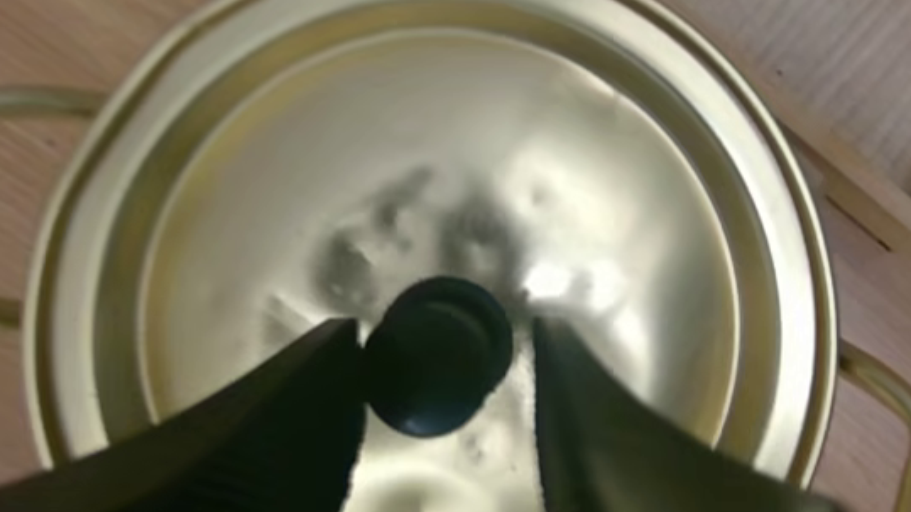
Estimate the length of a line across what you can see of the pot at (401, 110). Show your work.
True span ≈ 16.8 cm
Edge pixels: (34, 262), (829, 262)
Span in the image = 829 − 34 = 795 px
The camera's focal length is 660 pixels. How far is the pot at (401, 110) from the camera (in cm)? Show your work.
Depth = focal length × true span ÷ span in the image = 660 × 16.8 ÷ 795 = 13.9 cm
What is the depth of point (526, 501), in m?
0.140
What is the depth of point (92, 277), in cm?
13.7
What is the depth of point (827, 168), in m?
0.200
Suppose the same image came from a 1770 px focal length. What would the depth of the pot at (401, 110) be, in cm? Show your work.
Depth = focal length × true span ÷ span in the image = 1770 × 16.8 ÷ 795 = 37.4 cm
